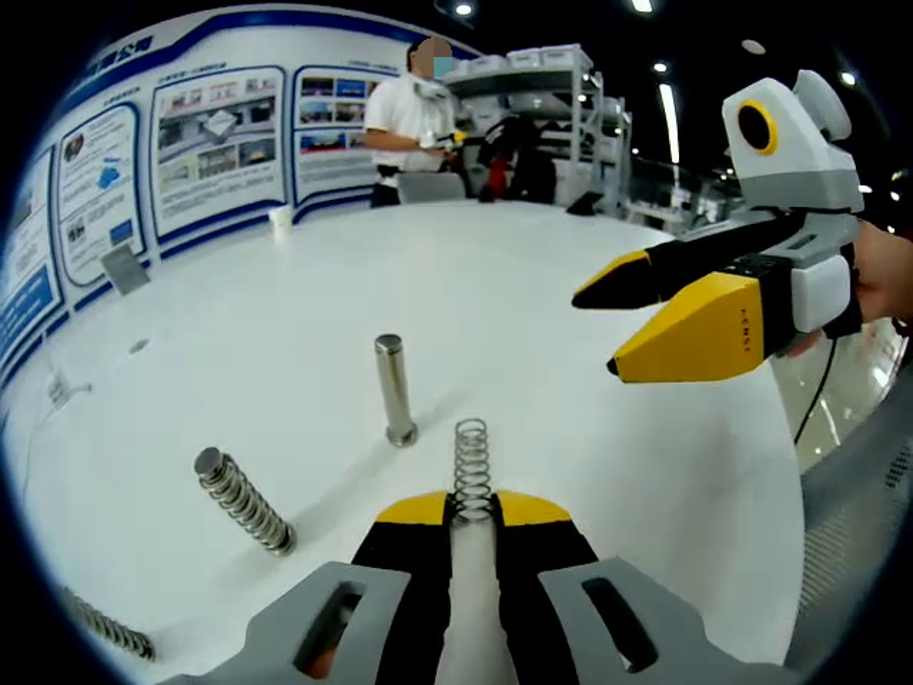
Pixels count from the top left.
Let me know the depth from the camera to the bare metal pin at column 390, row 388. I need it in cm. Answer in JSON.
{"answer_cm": 12.9}
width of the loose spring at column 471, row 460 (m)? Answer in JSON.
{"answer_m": 0.016}
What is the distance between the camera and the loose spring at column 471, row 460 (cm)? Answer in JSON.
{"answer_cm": 13.6}
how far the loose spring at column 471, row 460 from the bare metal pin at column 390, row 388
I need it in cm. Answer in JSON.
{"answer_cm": 5.1}
